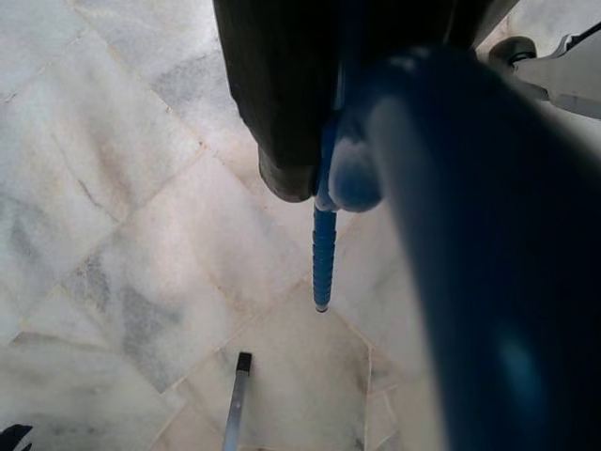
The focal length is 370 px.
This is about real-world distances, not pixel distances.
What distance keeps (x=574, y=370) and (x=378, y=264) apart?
0.566 m

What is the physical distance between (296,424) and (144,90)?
0.620 m

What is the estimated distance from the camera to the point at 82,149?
2.030 feet

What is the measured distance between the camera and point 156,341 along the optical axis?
644 millimetres

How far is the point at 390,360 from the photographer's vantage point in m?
0.640

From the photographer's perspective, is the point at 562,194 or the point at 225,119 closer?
the point at 562,194

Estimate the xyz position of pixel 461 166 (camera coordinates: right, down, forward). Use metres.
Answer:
(0.032, -0.013, 0.075)

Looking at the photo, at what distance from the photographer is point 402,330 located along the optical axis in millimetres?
635

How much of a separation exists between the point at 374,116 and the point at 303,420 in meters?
0.672

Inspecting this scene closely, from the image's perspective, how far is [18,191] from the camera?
628 millimetres

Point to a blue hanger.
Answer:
(324, 255)

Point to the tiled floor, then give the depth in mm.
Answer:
(113,262), 635 mm

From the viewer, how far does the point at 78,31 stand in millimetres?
601

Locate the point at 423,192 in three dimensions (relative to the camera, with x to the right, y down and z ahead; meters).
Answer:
(0.026, -0.008, 0.079)

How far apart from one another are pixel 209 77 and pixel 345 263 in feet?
1.230

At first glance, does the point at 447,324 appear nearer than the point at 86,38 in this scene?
Yes

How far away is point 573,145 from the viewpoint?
79 mm

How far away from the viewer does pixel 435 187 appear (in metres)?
0.077
